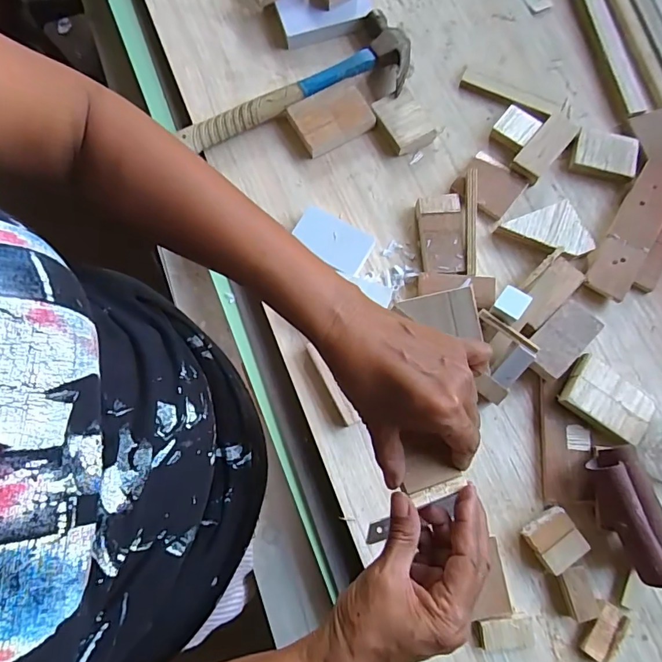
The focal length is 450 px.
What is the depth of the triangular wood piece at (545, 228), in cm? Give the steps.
Edge pixels: (495, 232), (571, 204)
True span ≈ 8.4 cm
Span in the image = √((571 - 495)² + (232 - 204)²) = 81 px
Distance = focal length × true span / span in the image = 450 × 8.4 / 81 = 46.7 cm
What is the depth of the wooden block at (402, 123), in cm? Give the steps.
Edge pixels: (383, 97), (415, 152)
True span ≈ 7.2 cm
Span in the image = √((415 - 383)² + (152 - 97)²) = 64 px
Distance = focal length × true span / span in the image = 450 × 7.2 / 64 = 50.6 cm
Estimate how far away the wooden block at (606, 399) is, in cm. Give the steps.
Edge pixels: (569, 373), (647, 428)
True span ≈ 9.1 cm
Span in the image = √((647 - 569)² + (428 - 373)²) = 95 px
Distance = focal length × true span / span in the image = 450 × 9.1 / 95 = 43.1 cm
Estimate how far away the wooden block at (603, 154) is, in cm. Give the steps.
Edge pixels: (573, 147), (637, 162)
True span ≈ 7.2 cm
Span in the image = √((637 - 573)² + (162 - 147)²) = 66 px
Distance = focal length × true span / span in the image = 450 × 7.2 / 66 = 49.1 cm
